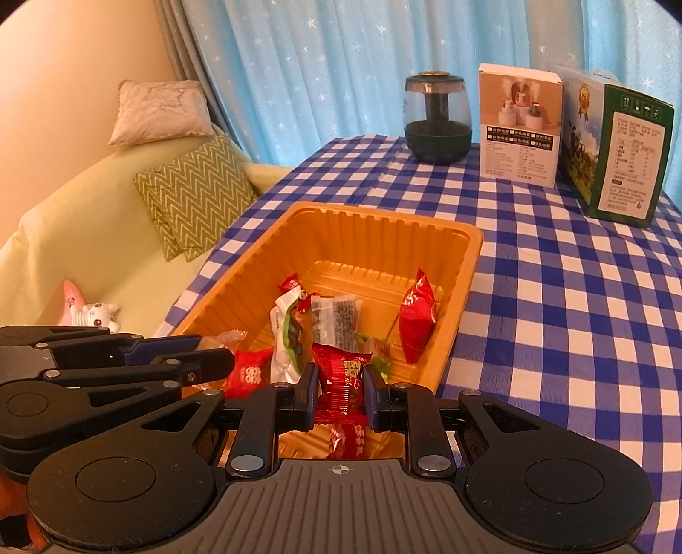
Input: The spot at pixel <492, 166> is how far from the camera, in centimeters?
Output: That's 44.9 cm.
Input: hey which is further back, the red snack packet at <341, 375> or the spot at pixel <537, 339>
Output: It would be the spot at pixel <537, 339>.
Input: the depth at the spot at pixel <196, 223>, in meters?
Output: Approximately 1.046 m.
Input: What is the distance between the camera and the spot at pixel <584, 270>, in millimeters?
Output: Roughly 285 mm.
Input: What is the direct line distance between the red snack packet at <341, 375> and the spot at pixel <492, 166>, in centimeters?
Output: Estimated: 46.7 cm.
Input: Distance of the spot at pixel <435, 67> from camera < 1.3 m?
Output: yes
